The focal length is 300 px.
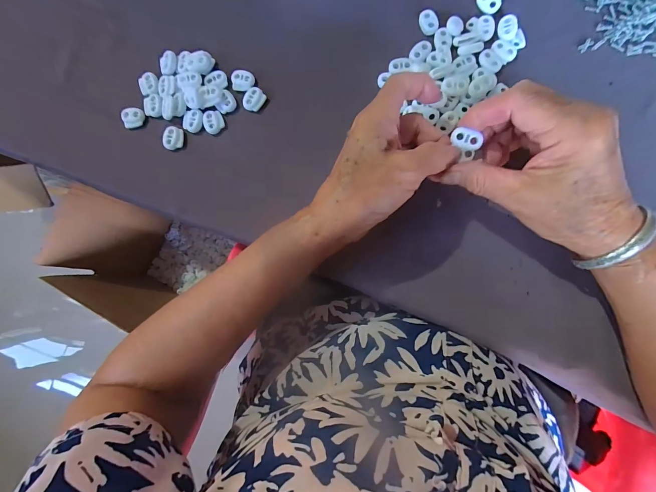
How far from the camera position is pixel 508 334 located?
263 mm

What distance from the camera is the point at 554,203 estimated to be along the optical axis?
0.193m

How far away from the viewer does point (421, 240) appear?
272 mm

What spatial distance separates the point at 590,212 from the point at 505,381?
5.95 inches

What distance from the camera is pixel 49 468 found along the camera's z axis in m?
0.167

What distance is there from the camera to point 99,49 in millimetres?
319

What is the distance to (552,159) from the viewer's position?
0.613 ft

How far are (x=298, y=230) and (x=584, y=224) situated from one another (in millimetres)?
181

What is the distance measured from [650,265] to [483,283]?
103mm

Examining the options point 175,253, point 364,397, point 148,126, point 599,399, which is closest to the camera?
point 364,397

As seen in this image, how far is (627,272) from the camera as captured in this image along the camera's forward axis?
0.197m

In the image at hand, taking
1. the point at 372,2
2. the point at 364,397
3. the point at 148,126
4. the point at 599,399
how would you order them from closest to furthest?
the point at 364,397 → the point at 599,399 → the point at 148,126 → the point at 372,2

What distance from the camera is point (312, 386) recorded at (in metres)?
0.259

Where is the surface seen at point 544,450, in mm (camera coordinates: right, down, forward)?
(175, 165, 245)

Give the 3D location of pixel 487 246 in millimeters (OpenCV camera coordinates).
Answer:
(139, 1, 264)

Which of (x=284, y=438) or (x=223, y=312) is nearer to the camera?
(x=284, y=438)

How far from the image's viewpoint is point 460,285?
0.878 feet

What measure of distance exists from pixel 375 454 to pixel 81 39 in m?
0.466

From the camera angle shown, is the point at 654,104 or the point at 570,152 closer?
the point at 570,152

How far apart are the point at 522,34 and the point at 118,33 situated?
403mm

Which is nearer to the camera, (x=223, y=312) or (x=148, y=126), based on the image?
(x=223, y=312)

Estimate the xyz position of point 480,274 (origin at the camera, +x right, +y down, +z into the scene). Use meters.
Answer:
(0.134, 0.025, 0.267)

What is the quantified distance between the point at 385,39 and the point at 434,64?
0.178 m
